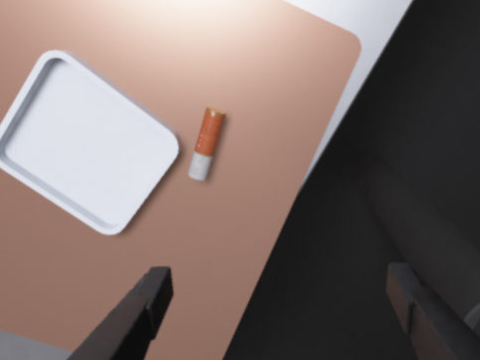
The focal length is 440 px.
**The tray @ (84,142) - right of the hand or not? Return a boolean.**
false

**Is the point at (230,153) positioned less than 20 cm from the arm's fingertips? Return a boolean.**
false

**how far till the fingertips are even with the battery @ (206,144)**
28.1 cm

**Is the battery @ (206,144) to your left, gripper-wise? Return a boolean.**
true

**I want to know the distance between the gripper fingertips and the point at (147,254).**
35.5 cm

